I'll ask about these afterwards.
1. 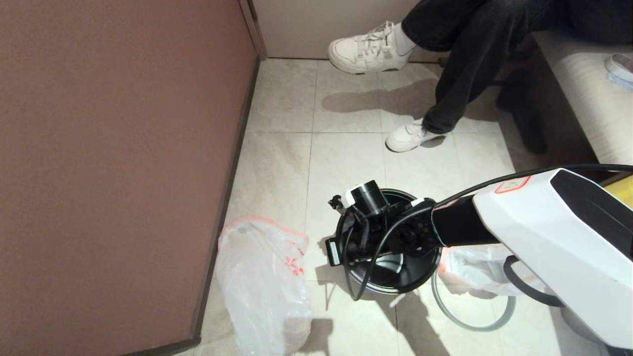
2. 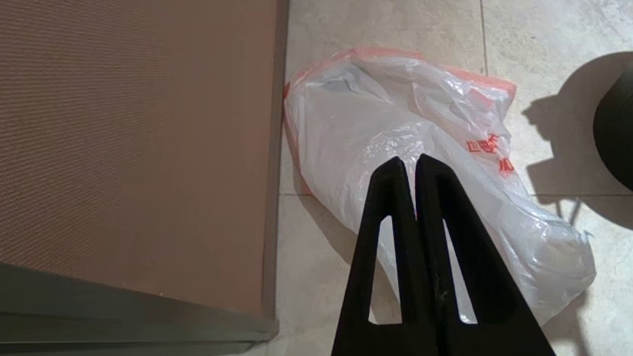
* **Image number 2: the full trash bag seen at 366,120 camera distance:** 0.645 m
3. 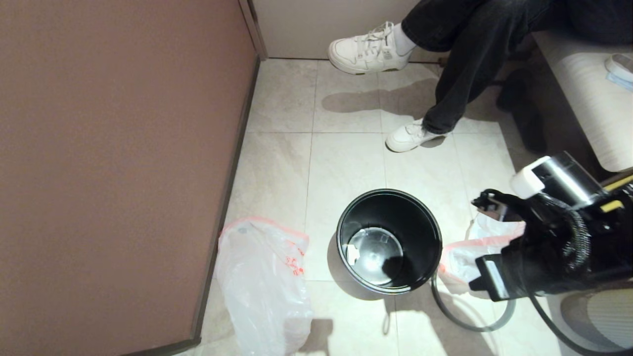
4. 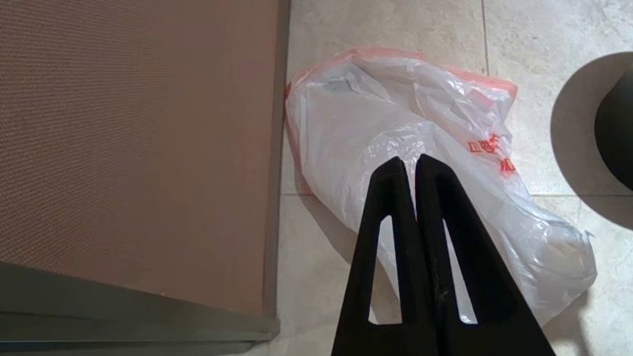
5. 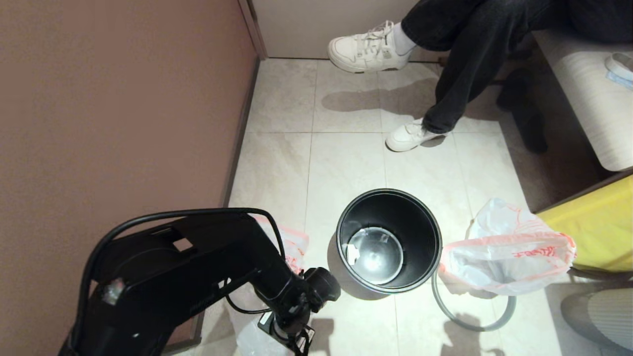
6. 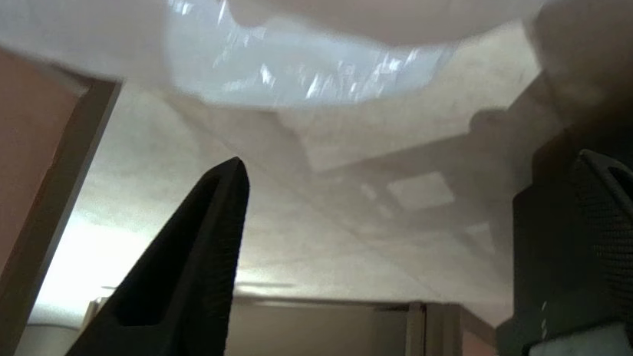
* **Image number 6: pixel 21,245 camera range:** 0.354 m
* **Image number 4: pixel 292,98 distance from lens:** 0.701 m
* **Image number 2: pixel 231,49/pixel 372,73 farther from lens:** pixel 372,73
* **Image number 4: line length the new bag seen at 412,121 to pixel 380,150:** 0.065 m
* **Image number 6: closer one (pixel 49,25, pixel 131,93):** pixel 49,25
